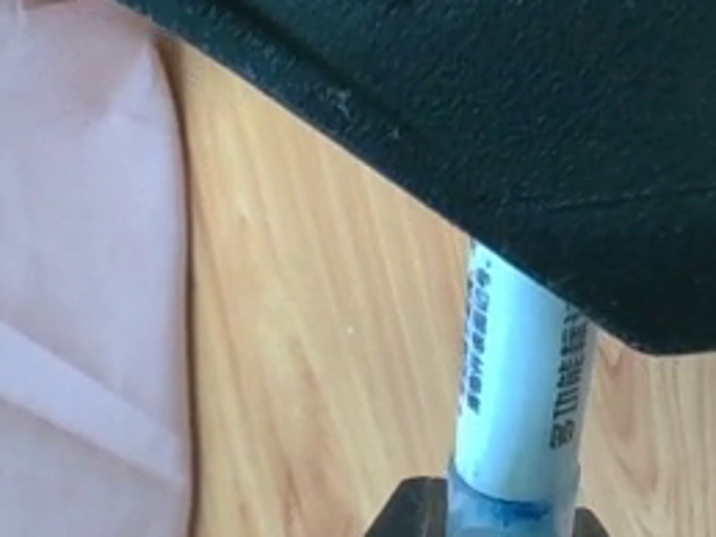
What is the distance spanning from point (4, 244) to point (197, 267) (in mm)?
81

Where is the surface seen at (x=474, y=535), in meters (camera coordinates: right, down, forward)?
(0.011, 0.024, 0.105)

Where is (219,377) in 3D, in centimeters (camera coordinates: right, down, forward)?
(-6.0, 4.9, 54.1)

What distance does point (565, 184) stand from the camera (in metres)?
0.079

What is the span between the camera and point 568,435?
101 millimetres

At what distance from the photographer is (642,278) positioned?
81 mm

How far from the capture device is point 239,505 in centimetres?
54.1

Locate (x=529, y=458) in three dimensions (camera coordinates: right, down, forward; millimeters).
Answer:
(15, 16, 100)

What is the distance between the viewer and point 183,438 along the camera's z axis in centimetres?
55.4

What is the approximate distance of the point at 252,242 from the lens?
511 millimetres

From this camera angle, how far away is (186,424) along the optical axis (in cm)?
55.5

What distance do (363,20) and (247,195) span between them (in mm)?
437

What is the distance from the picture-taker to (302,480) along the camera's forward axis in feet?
1.635

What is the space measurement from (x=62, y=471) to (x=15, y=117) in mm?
150

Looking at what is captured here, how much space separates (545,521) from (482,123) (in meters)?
0.042

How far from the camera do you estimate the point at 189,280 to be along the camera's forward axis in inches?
21.72

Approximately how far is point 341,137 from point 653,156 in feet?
0.067

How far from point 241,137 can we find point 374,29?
0.436 meters
